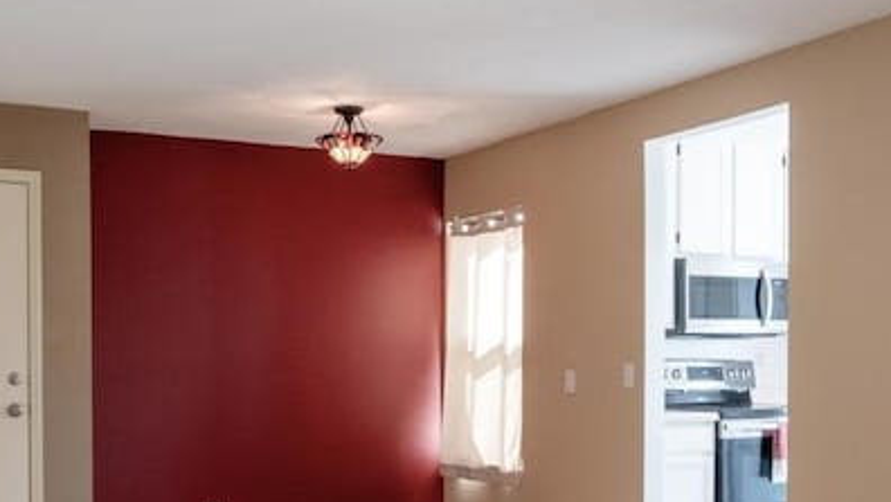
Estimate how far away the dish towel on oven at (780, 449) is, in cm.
608.2
